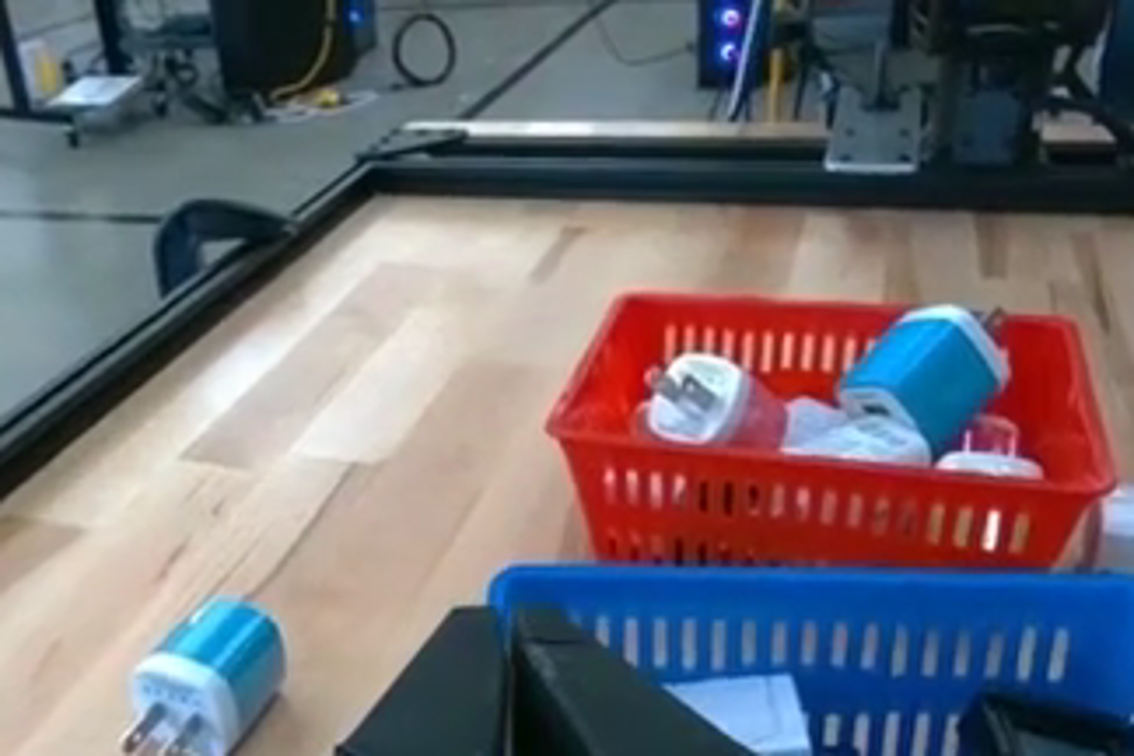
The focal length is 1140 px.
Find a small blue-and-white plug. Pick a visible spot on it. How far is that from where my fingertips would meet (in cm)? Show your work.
Where the fingertips would meet: at (507, 650), depth ~ 11.0 cm
Small blue-and-white plug: at (204, 680), depth ~ 30.3 cm
Forward = object depth - fingertip depth = 30.3 - 11.0 = 19.3 cm
Right of the fingertips ~ -6.3 cm
Down from the fingertips ~ 4.2 cm
Total distance = sqrt(forward**2 + right**2 + down**2) = sqrt(19.3**2 + (-6.3)**2 + 4.2**2) = 20.7 cm
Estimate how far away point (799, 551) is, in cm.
33.5
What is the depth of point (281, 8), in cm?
408.1
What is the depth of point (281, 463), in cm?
45.3
